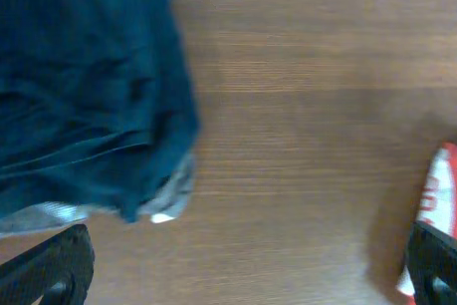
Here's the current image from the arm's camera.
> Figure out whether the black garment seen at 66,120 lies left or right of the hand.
Left.
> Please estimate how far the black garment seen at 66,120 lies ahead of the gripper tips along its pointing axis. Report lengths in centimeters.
Approximately 14.6 centimeters.
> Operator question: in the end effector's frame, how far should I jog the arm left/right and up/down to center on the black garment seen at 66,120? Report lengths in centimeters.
Left by 13.8 centimeters, down by 2.9 centimeters.
